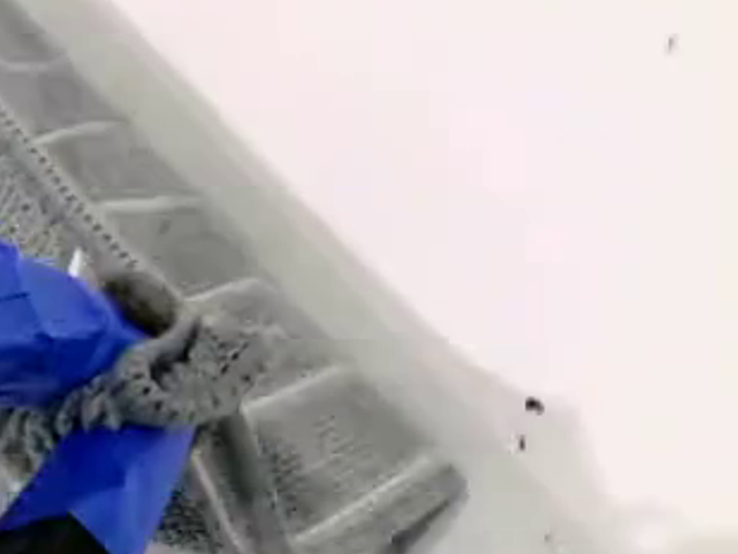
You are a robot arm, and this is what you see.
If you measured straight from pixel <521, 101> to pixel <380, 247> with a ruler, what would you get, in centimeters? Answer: Roughly 4.4 cm
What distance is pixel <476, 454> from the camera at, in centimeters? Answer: Roughly 22.4 cm
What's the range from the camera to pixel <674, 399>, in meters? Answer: Roughly 0.202 m
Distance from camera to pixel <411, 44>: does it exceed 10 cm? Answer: Yes
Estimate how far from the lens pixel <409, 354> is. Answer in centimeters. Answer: Roughly 22.8 cm
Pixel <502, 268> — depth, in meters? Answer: Roughly 0.213 m
